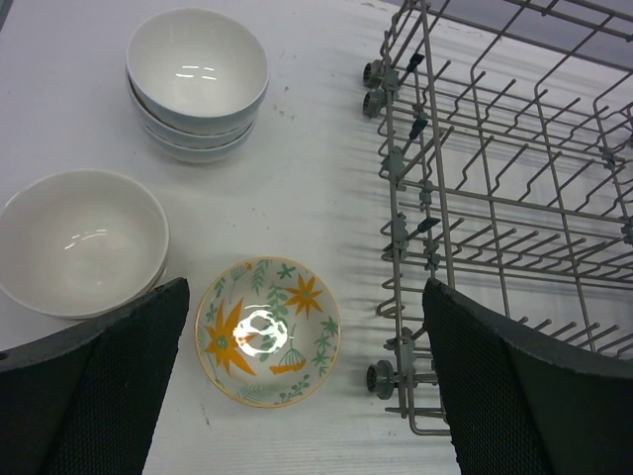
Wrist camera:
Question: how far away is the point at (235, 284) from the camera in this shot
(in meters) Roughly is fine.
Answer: 0.33 meters

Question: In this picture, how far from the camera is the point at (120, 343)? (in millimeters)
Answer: 95 millimeters

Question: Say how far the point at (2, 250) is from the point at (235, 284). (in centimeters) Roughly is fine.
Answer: 17 centimeters

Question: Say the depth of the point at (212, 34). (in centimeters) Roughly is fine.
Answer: 34 centimeters

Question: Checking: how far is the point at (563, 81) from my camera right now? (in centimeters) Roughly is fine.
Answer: 63 centimeters

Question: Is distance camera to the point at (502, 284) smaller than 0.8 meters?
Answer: Yes

